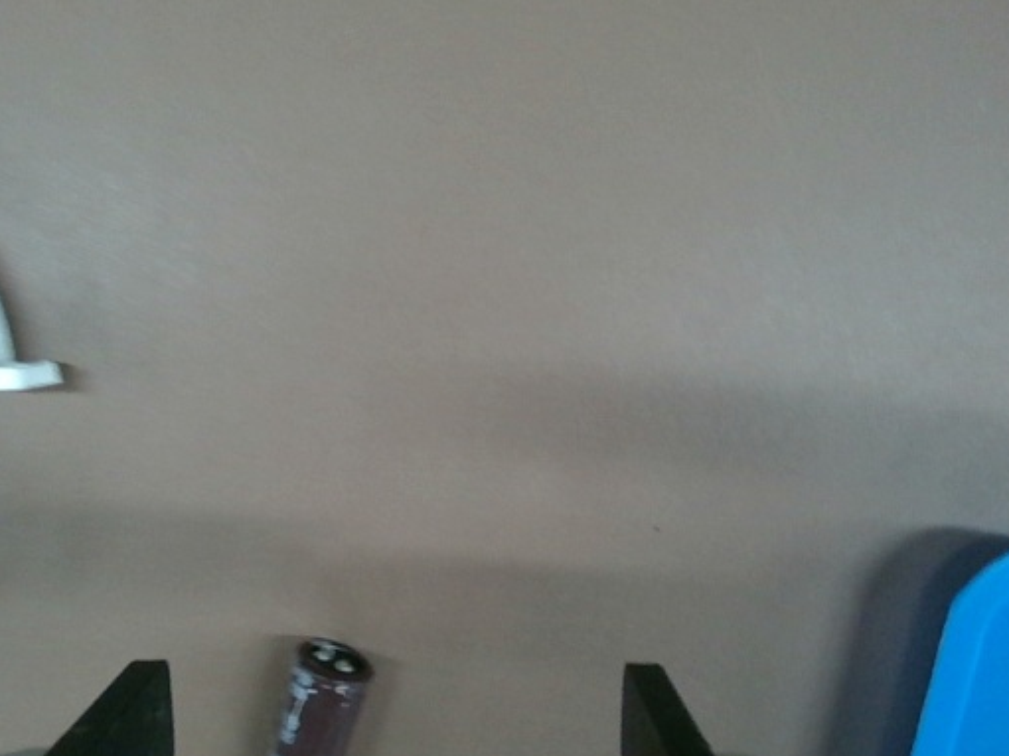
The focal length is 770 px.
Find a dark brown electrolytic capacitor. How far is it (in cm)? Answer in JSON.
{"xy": [330, 674], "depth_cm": 26.6}
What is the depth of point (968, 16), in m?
0.28
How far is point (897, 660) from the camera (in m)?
0.30
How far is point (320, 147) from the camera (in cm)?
27.1
